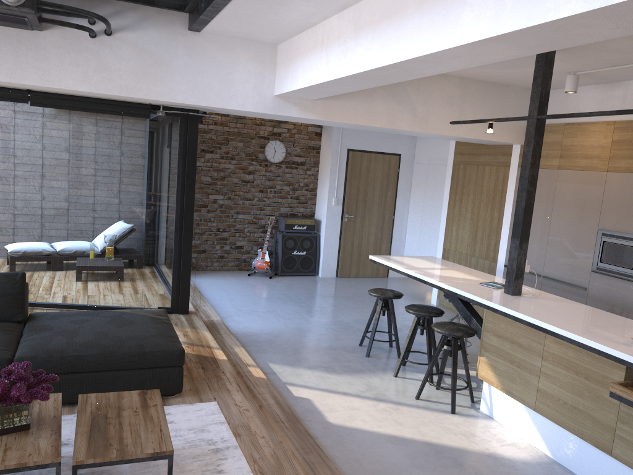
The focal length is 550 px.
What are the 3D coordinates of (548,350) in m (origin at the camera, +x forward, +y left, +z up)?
(3.65, -1.54, -0.69)

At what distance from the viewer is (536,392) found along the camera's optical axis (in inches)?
147

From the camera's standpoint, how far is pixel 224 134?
852 centimetres

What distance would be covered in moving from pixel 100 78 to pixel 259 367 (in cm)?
279

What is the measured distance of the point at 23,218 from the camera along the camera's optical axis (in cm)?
534

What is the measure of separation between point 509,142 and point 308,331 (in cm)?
310

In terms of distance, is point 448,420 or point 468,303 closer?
point 448,420

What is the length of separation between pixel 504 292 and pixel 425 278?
0.71 meters

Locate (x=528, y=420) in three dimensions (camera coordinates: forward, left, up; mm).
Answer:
(3904, -1508, -1246)

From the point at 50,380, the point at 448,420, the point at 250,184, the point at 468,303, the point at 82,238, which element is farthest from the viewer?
the point at 250,184

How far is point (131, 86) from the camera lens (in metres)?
4.60

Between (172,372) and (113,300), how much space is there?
2242 millimetres

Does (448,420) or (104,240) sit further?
(104,240)

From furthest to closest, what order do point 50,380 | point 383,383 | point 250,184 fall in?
1. point 250,184
2. point 383,383
3. point 50,380

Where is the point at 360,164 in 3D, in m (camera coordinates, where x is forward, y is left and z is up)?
(8.97, -0.71, 1.34)

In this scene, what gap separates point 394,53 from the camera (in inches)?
122

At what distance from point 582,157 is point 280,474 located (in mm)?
4438

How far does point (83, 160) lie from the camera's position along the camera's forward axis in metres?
5.31

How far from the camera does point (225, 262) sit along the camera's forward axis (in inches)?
349

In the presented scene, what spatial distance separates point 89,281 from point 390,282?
5023 millimetres

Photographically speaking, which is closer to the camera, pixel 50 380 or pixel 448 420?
pixel 50 380

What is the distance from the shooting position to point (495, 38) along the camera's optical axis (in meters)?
2.36

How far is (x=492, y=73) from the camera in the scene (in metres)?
5.48
